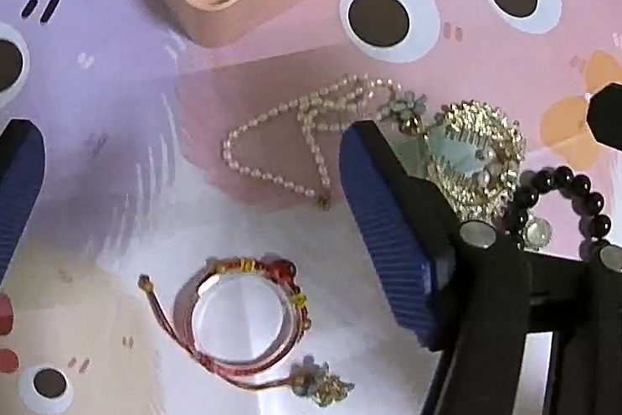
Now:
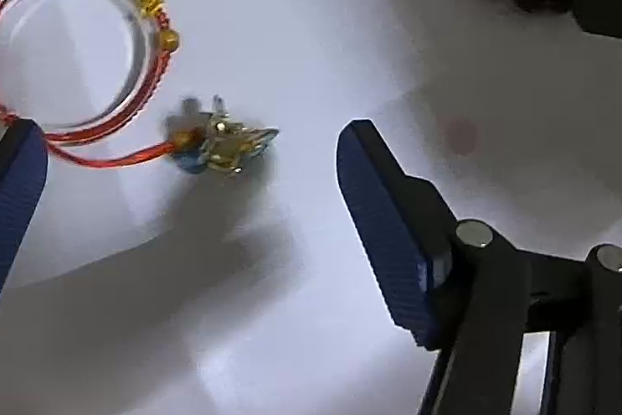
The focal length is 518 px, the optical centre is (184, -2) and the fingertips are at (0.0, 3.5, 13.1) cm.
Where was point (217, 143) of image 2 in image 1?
[320, 387]
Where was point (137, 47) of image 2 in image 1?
[285, 324]
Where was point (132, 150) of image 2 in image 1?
[268, 379]
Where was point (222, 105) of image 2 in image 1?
[327, 363]
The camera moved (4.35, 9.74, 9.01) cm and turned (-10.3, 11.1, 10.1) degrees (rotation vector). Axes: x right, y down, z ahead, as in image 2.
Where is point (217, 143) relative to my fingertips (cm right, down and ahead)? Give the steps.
Same point in image 1: (320, 387)
Lens distortion: too large to triangulate
Depth ≈ 14.5 cm
Right of the camera = (x − centre x) × depth / focal length = (217 − 184) × 14.5 / 518 = 0.9 cm
Down from the camera = (y − centre y) × depth / focal length = (143 − (-2)) × 14.5 / 518 = 4.1 cm
From the fingertips = (right, down, depth) − fingertips = (0.9, 4.1, 14.5) − (0.0, 3.5, 13.1) = (0.9, 0.6, 1.4) cm
Between the fingers? maybe
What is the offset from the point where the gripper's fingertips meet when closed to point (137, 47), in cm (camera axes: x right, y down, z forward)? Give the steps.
Same point in image 1: (285, 324)
Lens distortion: too large to triangulate
Depth ≈ 16.0 cm
Right of the camera = (x − centre x) × depth / focal length = (137 − 184) × 16.0 / 518 = -1.5 cm
Down from the camera = (y − centre y) × depth / focal length = (47 − (-2)) × 16.0 / 518 = 1.5 cm
From the fingertips = (right, down, depth) − fingertips = (-1.5, 1.5, 16.0) − (0.0, 3.5, 13.1) = (-1.5, -2.0, 2.9) cm
Between the fingers? no
